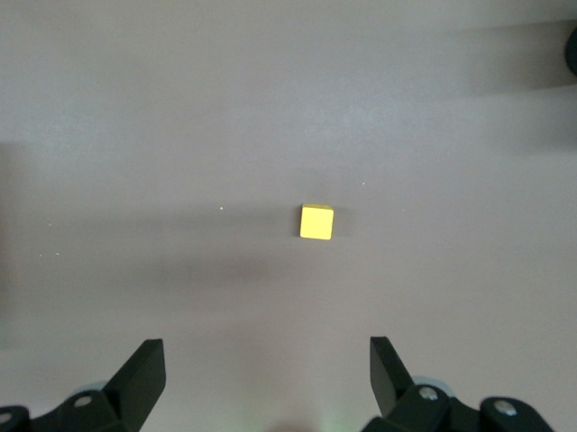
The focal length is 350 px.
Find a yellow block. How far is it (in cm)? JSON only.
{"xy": [317, 216], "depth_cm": 56.1}
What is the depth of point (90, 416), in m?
0.097
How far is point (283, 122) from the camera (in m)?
0.578
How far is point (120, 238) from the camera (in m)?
0.625
